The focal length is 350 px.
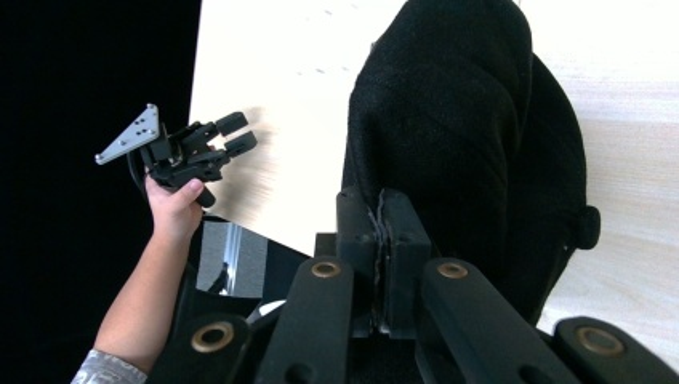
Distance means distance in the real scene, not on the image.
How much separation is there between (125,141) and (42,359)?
98.6 centimetres

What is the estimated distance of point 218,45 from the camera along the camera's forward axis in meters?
0.590

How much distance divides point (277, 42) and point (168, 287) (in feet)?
1.261

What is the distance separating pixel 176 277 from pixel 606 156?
524mm

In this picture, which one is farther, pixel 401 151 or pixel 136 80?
pixel 136 80

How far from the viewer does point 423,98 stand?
112 mm

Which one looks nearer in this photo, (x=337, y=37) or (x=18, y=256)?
(x=337, y=37)

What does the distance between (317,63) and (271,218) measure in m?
0.225

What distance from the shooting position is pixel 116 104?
955 mm

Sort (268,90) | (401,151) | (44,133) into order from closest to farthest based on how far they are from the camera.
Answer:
1. (401,151)
2. (268,90)
3. (44,133)

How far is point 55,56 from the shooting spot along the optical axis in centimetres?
84.6

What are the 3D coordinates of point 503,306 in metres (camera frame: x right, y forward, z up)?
(0.030, 0.063, -0.021)

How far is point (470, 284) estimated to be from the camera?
6.9 centimetres

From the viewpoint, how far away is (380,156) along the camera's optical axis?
0.117 meters

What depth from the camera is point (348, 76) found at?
1.371ft

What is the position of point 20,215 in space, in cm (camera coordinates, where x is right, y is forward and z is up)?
(-80.9, 87.7, -6.0)

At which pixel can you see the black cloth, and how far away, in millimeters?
(466, 120), 113 millimeters

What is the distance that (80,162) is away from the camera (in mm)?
934
